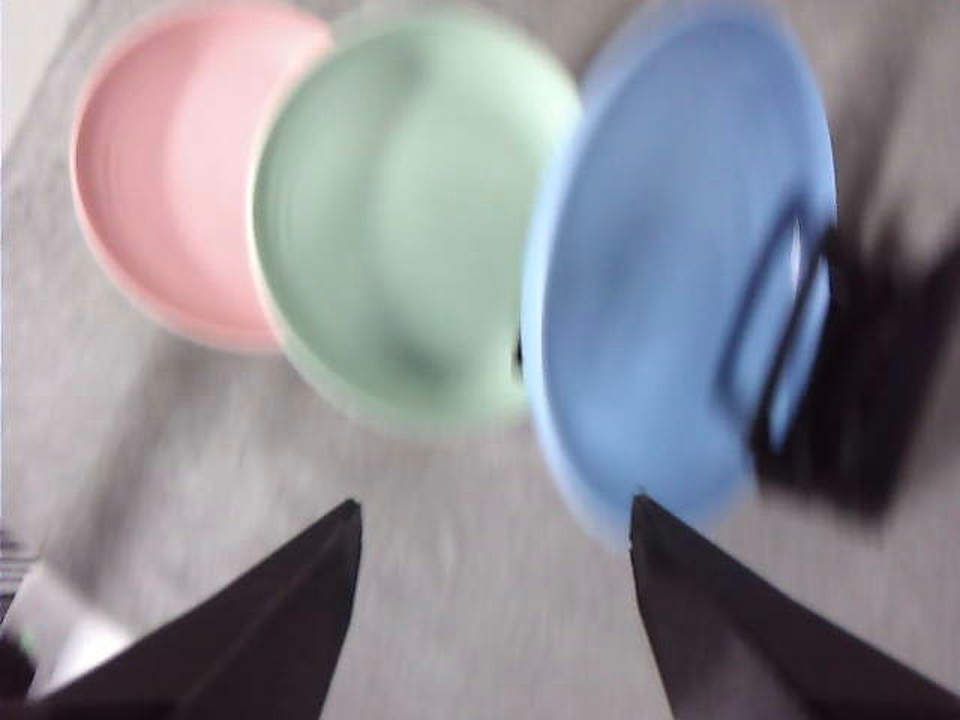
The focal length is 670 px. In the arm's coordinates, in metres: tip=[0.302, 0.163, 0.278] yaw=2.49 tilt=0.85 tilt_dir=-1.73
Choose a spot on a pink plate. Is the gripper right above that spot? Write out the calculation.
Pink plate: at (174, 105)
Spot straight below the gripper: (731, 575)
Error right in the image ≈ -0.271 m
Error up in the image ≈ 0.269 m
Image right, in the arm's axes = (cos(yaw), sin(yaw)) = (cos(2.49), sin(2.49)) = (-0.795, 0.606)
Image up, in the arm's axes = (-sin(yaw), cos(yaw)) = (-0.606, -0.795)
Move = error right × image right + error up × image up = -0.271 × (-0.795, 0.606) + 0.269 × (-0.606, -0.795) = (0.052, -0.378) m
New position = tip + move = (0.302, 0.163) + (0.052, -0.378) = (0.354, -0.215) m
Distance to move = √(0.052² + (-0.378)²) = 0.382 m
Lined up (within 0.02 m)? 0.382 ≥ 0.02, so no
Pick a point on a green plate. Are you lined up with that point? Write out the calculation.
Green plate: at (405, 153)
Spot straight below the gripper: (731, 575)
Error right in the image ≈ -0.118 m
Error up in the image ≈ 0.202 m
Image right, in the arm's axes = (cos(yaw), sin(yaw)) = (cos(2.49), sin(2.49)) = (-0.795, 0.606)
Image up, in the arm's axes = (-sin(yaw), cos(yaw)) = (-0.606, -0.795)
Move = error right × image right + error up × image up = -0.118 × (-0.795, 0.606) + 0.202 × (-0.606, -0.795) = (-0.029, -0.232) m
New position = tip + move = (0.302, 0.163) + (-0.029, -0.232) = (0.273, -0.069) m
Distance to move = √((-0.029)² + (-0.232)²) = 0.234 m
Lined up (within 0.02 m)? 0.234 ≥ 0.02, so no
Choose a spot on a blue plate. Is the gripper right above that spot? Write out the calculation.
Blue plate: at (687, 203)
Spot straight below the gripper: (731, 575)
Error right in the image ≈ 0.018 m (as if seen from straight overhead; perspective puts the point's pixel left of the landing spot)
Error up in the image ≈ 0.133 m
Image right, in the arm's axes = (cos(yaw), sin(yaw)) = (cos(2.49), sin(2.49)) = (-0.795, 0.606)
Image up, in the arm's axes = (-sin(yaw), cos(yaw)) = (-0.606, -0.795)
Move = error right × image right + error up × image up = 0.018 × (-0.795, 0.606) + 0.133 × (-0.606, -0.795) = (-0.095, -0.095) m
New position = tip + move = (0.302, 0.163) + (-0.095, -0.095) = (0.207, 0.068) m
Distance to move = √((-0.095)² + (-0.095)²) = 0.134 m
Lined up (within 0.02 m)? 0.134 ≥ 0.02, so no
